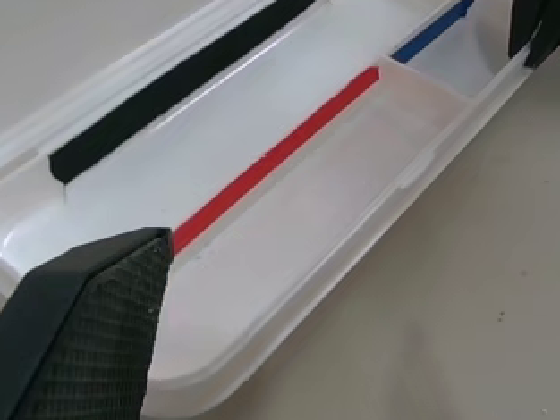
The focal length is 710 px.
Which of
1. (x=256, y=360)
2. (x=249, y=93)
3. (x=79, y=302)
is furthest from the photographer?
(x=249, y=93)

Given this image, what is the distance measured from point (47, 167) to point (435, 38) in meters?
0.15

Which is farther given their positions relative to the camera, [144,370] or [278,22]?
[278,22]

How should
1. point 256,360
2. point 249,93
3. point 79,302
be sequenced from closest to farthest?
point 79,302 < point 256,360 < point 249,93

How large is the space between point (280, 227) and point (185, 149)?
4.8 centimetres

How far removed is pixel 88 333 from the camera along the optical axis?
74mm

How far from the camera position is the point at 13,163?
242mm

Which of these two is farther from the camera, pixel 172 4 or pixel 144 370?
pixel 172 4

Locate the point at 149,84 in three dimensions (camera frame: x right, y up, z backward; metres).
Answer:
(-0.042, 0.041, -0.236)

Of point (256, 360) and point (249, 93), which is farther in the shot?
point (249, 93)

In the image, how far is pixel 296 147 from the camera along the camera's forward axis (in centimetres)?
24.2

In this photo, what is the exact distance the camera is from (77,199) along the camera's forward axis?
0.23 m

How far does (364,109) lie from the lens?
0.25 m

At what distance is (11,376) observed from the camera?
64 mm

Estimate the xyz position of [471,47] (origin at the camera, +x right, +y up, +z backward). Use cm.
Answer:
(7.3, 6.3, -26.6)

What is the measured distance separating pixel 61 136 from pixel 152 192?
33 millimetres

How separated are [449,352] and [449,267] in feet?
0.09

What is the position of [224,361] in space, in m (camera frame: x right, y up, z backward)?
(-0.014, -0.039, -0.185)

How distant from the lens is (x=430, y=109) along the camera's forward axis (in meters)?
0.24

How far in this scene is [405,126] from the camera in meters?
0.24

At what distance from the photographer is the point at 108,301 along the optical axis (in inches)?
3.13

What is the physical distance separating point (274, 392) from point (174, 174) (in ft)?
0.28

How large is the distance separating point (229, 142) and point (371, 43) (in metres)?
0.07
